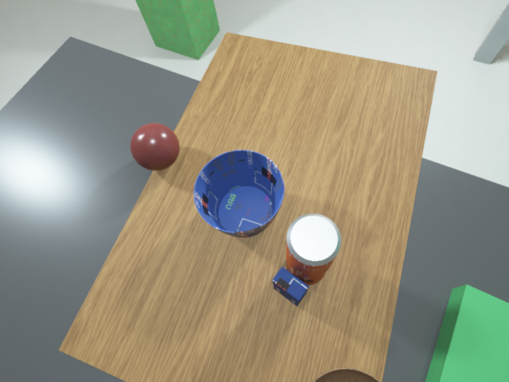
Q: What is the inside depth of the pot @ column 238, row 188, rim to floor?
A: 3.0 in
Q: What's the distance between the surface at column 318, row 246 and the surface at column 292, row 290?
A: 3.0 in
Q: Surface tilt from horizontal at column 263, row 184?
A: 75 degrees
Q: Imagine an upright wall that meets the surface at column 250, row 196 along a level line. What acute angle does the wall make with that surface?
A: 90 degrees
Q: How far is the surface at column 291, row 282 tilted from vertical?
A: 90 degrees
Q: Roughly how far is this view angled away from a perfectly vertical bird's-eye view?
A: 25 degrees
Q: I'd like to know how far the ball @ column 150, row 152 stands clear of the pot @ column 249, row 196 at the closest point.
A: 3.0 in
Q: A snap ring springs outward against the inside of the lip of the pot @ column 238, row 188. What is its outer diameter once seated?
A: 4.4 in
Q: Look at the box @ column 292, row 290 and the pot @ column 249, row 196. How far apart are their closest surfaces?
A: 2.0 in
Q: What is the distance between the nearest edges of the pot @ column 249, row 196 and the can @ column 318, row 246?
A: 1.3 in
